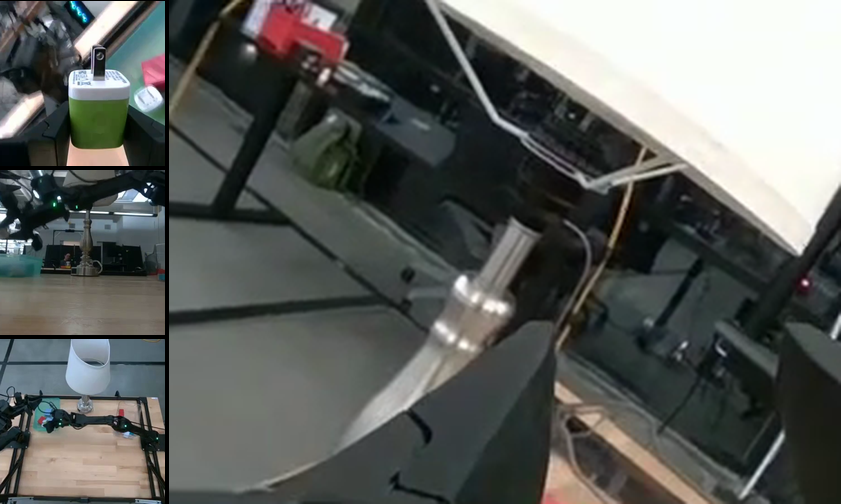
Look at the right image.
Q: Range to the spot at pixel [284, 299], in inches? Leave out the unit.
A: 104.7
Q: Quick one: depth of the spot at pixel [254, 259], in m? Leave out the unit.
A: 2.808
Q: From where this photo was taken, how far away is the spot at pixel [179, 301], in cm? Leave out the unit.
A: 230.9
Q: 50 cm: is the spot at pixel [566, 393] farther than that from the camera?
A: Yes
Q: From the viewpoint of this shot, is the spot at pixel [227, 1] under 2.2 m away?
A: No
